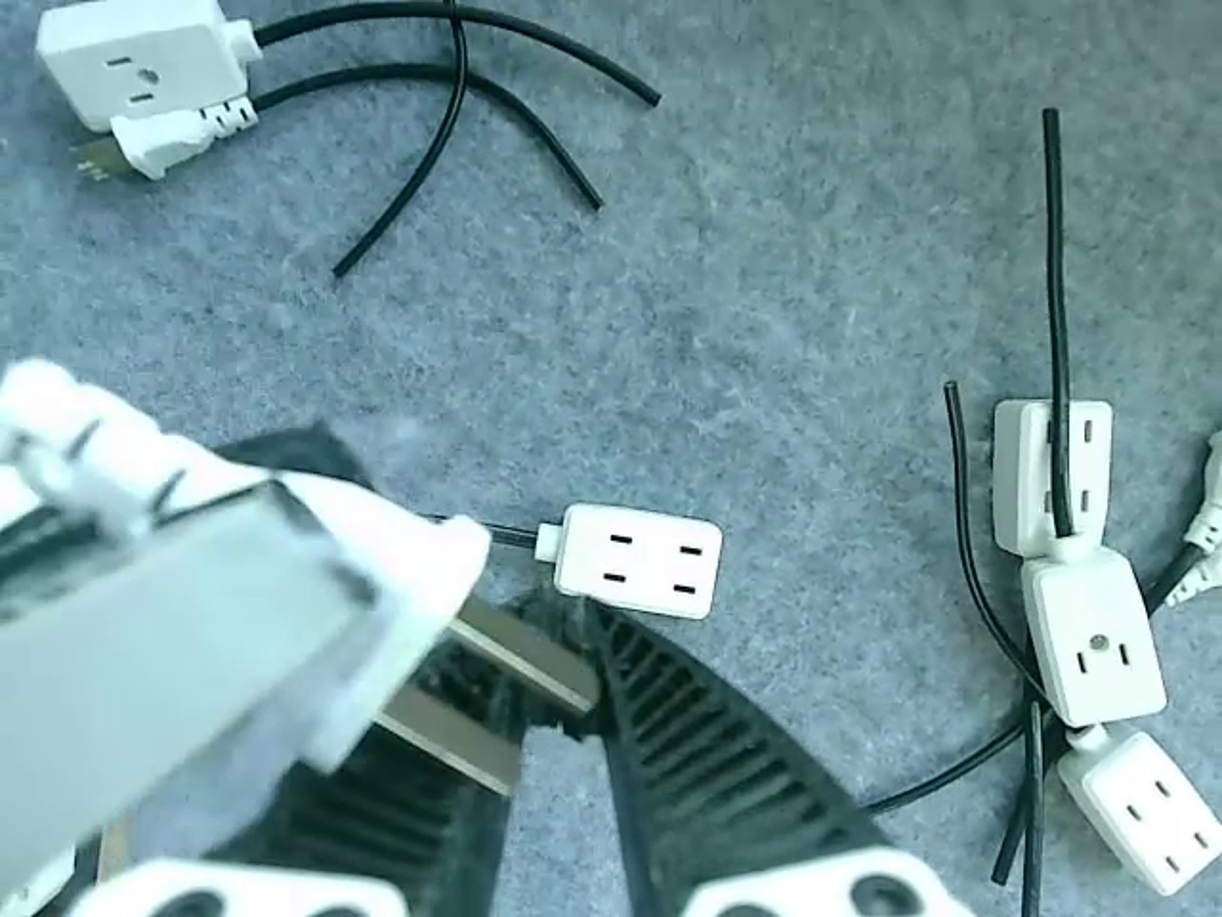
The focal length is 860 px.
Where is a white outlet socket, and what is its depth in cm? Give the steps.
Pixel: (631, 560)
Endpoints: (534, 543), (717, 573)
Size in pixels = sqrt((717 - 534)^2 + (573 - 543)^2) = 185 px
Actual size: about 5.8 cm
Depth = focal length * actual size / size in pixels = 860 * 5.8 / 185 = 27.0 cm
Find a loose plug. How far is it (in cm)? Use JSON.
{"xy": [167, 128], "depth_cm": 25.8}
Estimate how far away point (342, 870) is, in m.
0.078
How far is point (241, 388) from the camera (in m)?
0.275
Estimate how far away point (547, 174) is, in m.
0.278
